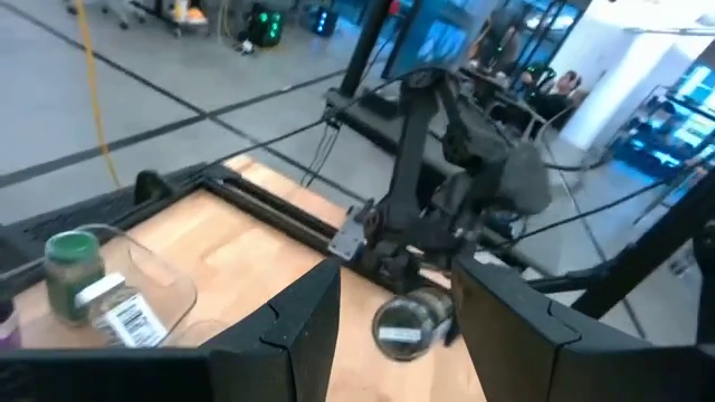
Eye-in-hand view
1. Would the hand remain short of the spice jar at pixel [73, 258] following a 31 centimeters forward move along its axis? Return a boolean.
False
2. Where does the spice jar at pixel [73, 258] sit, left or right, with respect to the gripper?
Left.
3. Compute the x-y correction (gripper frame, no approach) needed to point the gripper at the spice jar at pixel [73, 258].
Left by 31.1 centimeters, down by 12.5 centimeters.
